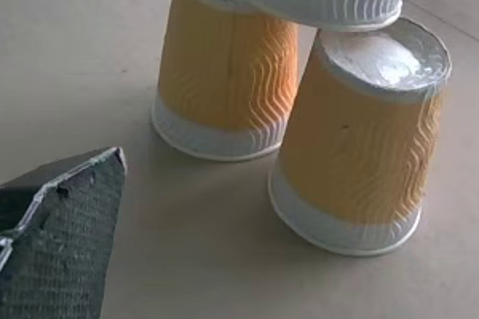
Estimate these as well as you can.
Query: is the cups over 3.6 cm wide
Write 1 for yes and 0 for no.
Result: 1
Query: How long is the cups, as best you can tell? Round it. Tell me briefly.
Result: Looks like 10 cm.
